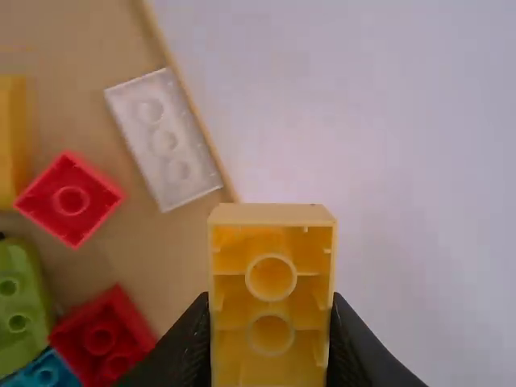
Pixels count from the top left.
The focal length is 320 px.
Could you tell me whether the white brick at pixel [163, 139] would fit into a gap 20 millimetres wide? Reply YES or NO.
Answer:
NO
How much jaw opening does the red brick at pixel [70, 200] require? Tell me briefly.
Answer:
My estimate is 32 millimetres.
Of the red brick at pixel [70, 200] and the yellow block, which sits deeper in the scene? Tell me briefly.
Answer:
The red brick lies farther out.
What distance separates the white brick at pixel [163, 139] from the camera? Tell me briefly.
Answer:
Looks like 156 millimetres.
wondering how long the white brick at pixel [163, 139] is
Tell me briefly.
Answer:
About 64 millimetres, I think.
